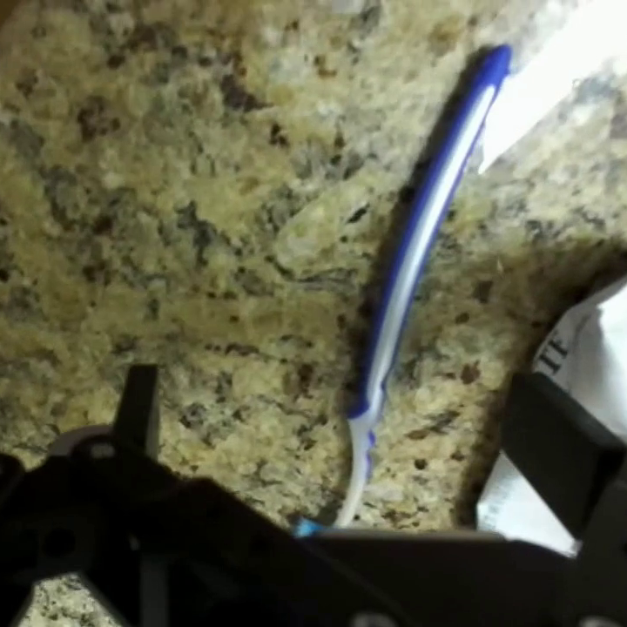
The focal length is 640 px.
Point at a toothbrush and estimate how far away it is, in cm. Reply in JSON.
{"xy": [442, 177], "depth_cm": 17.5}
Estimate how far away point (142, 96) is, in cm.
18.1
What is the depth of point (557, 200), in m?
0.181
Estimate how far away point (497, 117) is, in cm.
17.3
